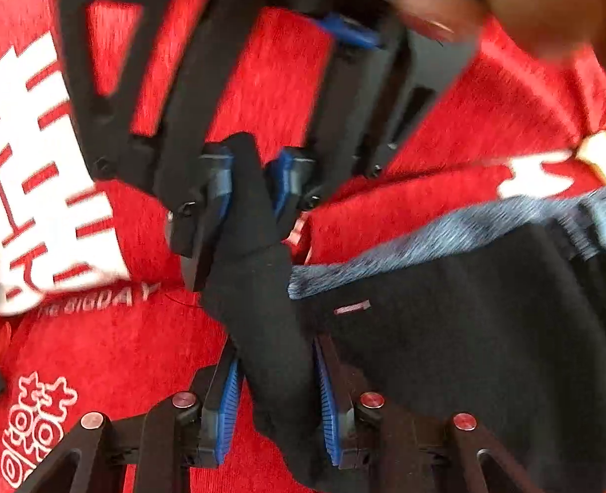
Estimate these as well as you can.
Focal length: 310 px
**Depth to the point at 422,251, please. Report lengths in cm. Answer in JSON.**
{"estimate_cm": 17.7}

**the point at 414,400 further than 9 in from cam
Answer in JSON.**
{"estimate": false}

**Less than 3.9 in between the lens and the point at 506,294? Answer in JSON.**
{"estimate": false}

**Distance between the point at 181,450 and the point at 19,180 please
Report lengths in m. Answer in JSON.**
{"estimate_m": 0.306}

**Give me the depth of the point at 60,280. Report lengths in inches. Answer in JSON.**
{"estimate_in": 9.0}

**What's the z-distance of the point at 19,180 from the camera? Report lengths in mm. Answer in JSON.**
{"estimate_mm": 198}

